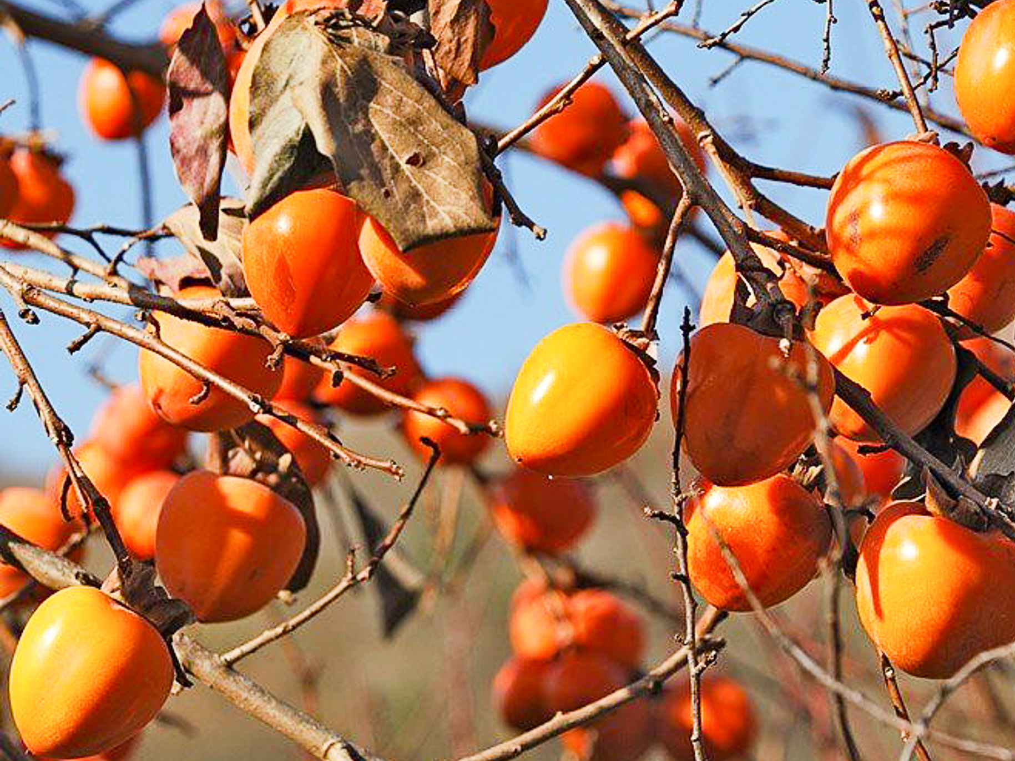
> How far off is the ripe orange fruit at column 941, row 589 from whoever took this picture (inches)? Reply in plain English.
Along the camera's viewing axis, the ripe orange fruit at column 941, row 589 is 33.1 in out.
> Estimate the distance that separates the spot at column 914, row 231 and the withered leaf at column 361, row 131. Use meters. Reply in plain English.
The withered leaf at column 361, row 131 lies at a distance from the spot at column 914, row 231 of about 0.188 m.
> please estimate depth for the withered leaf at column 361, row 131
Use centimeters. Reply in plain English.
The withered leaf at column 361, row 131 is at a depth of 80.1 cm.
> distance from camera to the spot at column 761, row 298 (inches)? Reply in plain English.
The range from the camera to the spot at column 761, row 298 is 32.6 in.
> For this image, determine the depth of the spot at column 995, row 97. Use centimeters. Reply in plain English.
The spot at column 995, row 97 appears at a camera distance of 88.3 cm.
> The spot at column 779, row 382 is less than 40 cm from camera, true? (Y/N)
N
